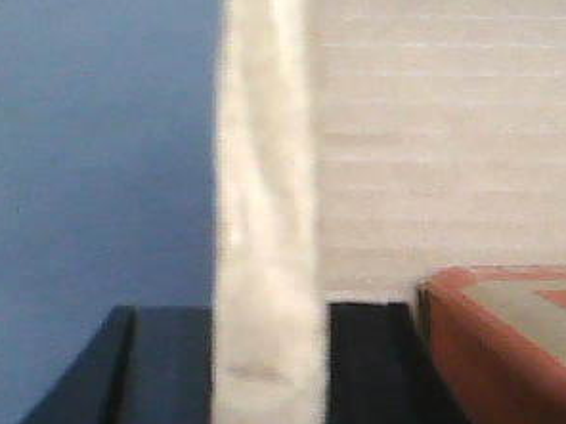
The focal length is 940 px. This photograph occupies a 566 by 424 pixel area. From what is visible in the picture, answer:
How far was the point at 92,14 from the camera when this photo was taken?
655 mm

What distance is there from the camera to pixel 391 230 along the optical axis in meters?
0.27

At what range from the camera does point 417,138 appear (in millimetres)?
266

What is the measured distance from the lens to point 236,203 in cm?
8.3

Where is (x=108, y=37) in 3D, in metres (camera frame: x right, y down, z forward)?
(-0.121, -0.121, 0.642)

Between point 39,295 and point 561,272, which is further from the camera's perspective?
point 39,295

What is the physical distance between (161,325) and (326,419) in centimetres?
2.3

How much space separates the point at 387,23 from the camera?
0.27m

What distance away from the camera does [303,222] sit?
84 mm

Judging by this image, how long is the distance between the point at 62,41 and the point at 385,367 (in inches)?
22.98

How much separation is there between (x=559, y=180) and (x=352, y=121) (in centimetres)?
6.0

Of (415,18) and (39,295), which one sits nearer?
(415,18)

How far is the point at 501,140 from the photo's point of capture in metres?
0.27

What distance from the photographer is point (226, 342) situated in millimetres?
82

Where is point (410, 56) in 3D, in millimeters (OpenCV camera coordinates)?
(36, -44, 265)

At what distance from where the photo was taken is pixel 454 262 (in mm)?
262

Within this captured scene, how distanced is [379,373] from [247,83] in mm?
31

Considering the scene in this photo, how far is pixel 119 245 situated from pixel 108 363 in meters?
0.46

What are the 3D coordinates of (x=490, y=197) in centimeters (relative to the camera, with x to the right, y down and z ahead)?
(5.7, -0.4, 26.6)
